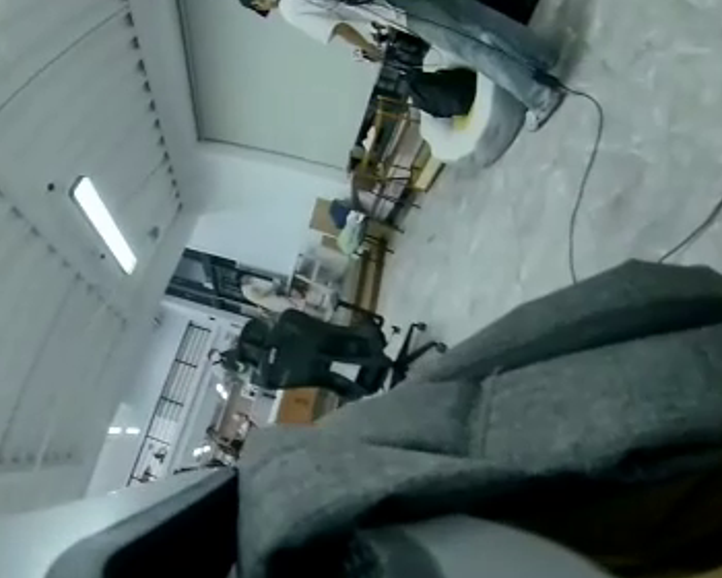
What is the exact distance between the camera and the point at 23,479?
121.3cm

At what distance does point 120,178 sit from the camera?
229.5 centimetres

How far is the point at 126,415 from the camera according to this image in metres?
3.306

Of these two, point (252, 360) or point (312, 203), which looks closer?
point (252, 360)

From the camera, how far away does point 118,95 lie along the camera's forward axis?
193.9 cm

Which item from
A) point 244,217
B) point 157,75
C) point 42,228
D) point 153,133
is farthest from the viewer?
point 244,217

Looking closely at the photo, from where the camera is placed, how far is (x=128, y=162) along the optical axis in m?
2.362

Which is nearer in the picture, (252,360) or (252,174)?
(252,360)

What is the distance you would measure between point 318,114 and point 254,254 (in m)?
2.510

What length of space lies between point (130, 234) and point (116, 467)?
10.737 feet

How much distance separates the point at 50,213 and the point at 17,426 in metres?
1.742

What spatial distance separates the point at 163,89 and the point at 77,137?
1207 millimetres

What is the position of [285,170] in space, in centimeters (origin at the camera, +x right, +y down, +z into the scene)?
(-77.8, -133.4, 334.2)

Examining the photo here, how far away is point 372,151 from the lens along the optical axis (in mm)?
2882

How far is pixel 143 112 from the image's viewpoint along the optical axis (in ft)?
7.795

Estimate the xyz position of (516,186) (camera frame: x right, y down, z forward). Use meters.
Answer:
(0.814, -0.520, 1.625)

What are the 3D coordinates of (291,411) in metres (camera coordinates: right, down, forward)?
(-0.668, 1.269, 3.022)

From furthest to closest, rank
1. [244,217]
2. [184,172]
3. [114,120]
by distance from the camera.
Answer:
[244,217] → [184,172] → [114,120]

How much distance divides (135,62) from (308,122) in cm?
174.0

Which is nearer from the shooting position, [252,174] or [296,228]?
[252,174]

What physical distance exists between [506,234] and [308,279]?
2.873 metres

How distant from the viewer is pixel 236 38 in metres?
2.236

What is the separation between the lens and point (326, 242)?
13.858ft
